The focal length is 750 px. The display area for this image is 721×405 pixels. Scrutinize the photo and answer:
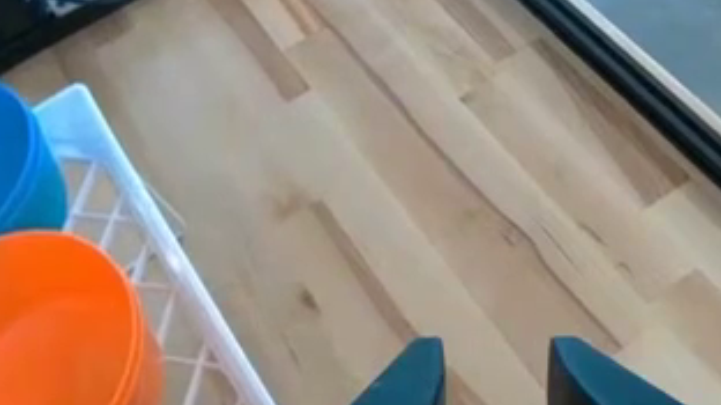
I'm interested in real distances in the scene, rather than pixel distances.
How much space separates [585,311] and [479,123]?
172mm

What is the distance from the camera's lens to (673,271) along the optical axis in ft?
1.552

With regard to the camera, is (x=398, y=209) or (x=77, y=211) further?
(x=398, y=209)

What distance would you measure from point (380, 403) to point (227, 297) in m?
0.469

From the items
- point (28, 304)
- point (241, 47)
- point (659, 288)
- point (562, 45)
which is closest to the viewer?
point (28, 304)

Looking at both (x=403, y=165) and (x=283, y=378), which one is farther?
(x=403, y=165)

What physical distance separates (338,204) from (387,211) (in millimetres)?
37

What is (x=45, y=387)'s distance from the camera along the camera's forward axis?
0.350 metres

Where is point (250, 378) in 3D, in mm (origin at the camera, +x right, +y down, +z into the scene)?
(-48, 78, 339)

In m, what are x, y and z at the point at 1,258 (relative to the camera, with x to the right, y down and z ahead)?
(-0.159, 0.025, 0.352)

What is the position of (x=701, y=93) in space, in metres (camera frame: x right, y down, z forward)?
(0.707, -0.226, 1.513)

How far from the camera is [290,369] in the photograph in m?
0.499

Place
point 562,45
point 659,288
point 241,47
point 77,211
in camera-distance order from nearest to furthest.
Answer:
point 77,211, point 659,288, point 562,45, point 241,47

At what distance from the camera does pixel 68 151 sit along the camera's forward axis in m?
0.443

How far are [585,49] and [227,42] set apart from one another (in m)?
0.304

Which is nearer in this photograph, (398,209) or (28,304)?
(28,304)

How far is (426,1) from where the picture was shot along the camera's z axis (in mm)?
651

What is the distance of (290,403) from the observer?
48.7 cm

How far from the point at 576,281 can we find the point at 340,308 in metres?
0.159

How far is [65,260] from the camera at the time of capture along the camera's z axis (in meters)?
0.352

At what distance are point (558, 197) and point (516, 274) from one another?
66 mm

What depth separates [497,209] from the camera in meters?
0.528

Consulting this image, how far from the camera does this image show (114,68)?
27.13 inches
